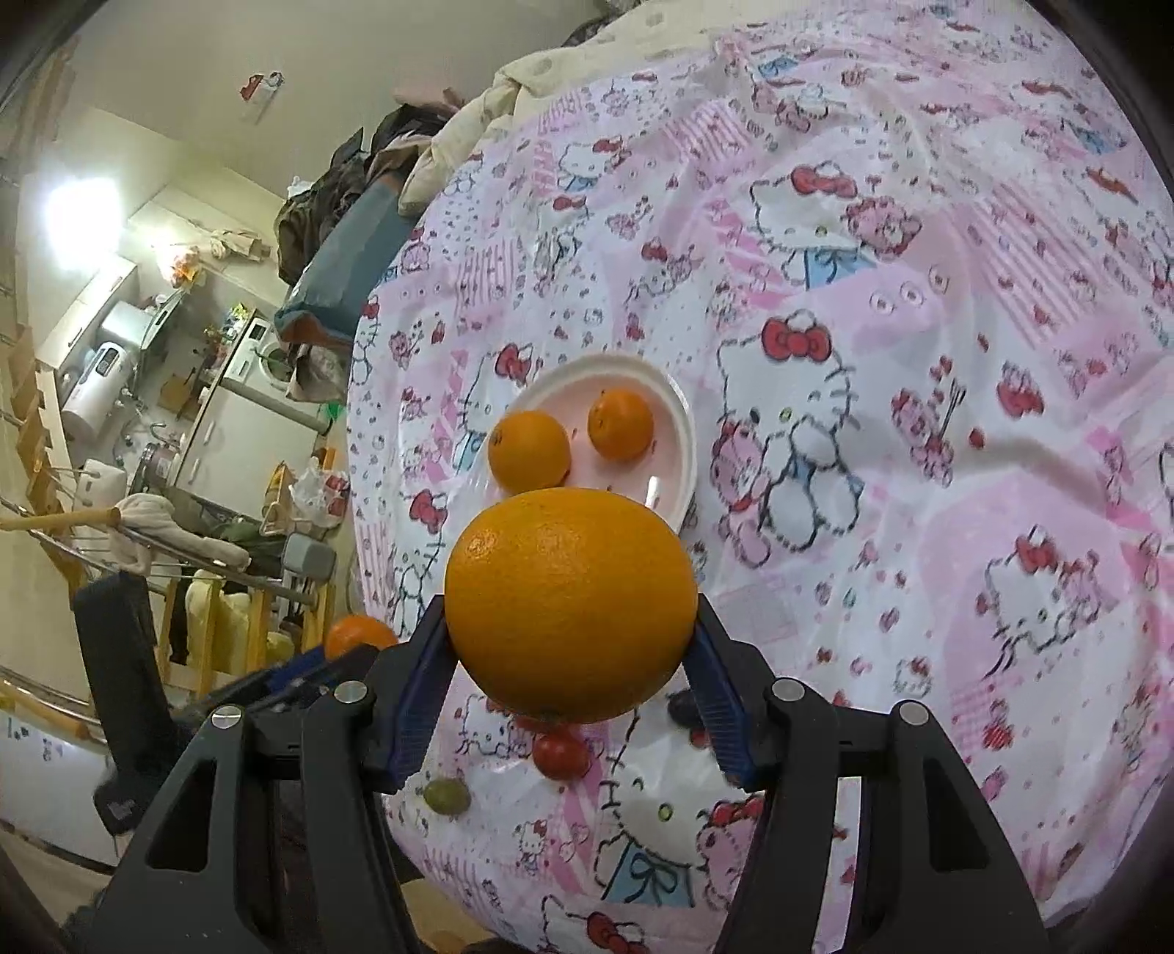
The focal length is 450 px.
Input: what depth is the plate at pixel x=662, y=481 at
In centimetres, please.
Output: 27.4 centimetres
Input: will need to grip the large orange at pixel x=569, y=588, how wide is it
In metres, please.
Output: 0.058 metres
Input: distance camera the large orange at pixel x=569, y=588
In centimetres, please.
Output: 9.2 centimetres
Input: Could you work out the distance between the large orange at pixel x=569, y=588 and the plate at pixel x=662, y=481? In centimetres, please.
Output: 19.3 centimetres
